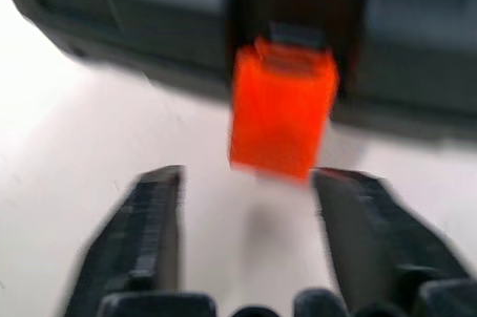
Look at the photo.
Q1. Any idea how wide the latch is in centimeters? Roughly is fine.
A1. Somewhere near 3 centimetres.

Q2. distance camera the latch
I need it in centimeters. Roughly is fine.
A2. That's 11 centimetres.

